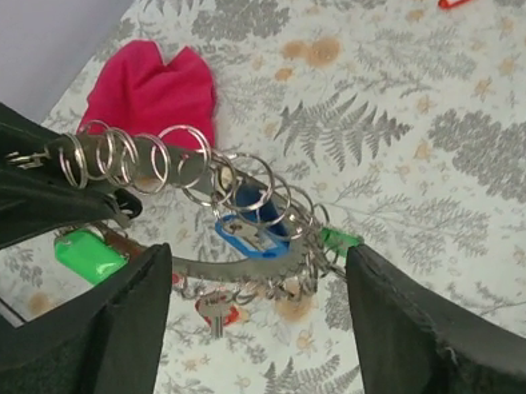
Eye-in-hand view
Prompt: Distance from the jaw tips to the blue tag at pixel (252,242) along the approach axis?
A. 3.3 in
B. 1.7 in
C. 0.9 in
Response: B

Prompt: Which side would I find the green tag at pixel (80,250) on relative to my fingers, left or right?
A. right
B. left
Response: B

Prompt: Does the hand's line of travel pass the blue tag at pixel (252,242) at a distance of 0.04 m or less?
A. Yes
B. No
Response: B

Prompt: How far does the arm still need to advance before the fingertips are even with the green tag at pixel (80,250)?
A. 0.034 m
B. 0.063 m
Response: B

